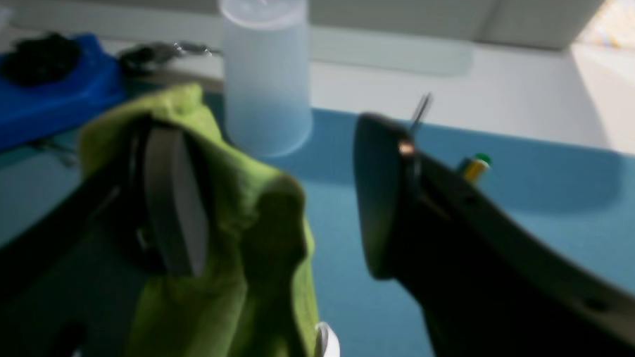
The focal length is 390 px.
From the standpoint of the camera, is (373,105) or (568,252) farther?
(373,105)

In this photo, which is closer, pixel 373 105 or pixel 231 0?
pixel 231 0

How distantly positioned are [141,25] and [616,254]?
19.32 inches

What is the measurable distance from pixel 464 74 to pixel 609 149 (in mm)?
148

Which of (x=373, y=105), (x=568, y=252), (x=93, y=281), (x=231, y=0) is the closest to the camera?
(x=93, y=281)

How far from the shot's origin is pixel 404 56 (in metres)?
0.437

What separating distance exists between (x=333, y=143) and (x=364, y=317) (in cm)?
15.3

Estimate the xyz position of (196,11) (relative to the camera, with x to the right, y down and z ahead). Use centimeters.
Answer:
(-13.2, -18.2, 40.0)

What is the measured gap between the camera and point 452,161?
0.360 meters

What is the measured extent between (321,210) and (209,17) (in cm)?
25.6

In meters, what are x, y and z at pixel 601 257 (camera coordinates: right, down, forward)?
(0.217, 0.060, 0.321)

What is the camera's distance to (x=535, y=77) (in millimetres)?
437

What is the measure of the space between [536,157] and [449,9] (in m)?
0.166

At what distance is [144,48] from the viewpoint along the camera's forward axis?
0.381 m

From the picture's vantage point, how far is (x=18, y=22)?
0.407 m

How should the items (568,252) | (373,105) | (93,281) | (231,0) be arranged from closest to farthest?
(93,281) → (231,0) → (568,252) → (373,105)

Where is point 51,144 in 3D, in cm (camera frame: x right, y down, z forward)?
(-24.1, -3.0, 32.5)

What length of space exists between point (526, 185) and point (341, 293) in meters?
0.193

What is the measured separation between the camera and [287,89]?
0.287m

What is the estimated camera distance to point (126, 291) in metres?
0.082

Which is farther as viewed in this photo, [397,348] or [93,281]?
[397,348]

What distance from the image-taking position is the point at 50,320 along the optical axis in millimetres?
58

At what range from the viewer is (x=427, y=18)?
15.86 inches
